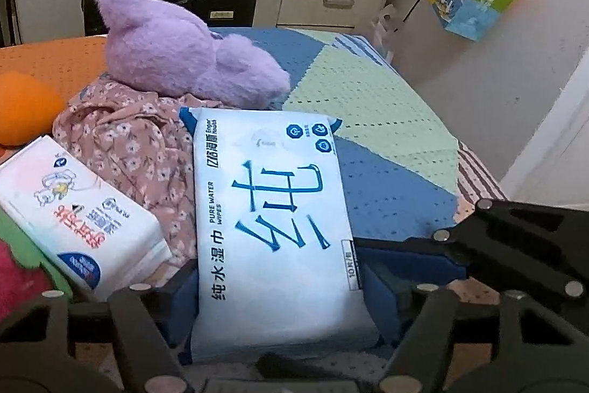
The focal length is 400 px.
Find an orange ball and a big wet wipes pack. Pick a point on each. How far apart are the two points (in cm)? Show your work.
Orange ball: pixel (18, 108), depth ≈ 16.7 cm
Big wet wipes pack: pixel (270, 220), depth ≈ 15.7 cm
Gap in the image plane ≈ 13.6 cm
Depth gap = 16.7 − 15.7 = 1.0 cm
Total distance = √(gap in the image plane² + depth gap²) = √(13.6² + 1.0²) = 13.6 cm
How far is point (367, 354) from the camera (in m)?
0.15
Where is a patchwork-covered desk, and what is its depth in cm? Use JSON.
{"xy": [361, 96], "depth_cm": 28.3}
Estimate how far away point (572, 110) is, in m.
0.65
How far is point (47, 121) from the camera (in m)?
0.18
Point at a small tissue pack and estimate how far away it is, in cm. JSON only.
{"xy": [77, 210], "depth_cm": 14.6}
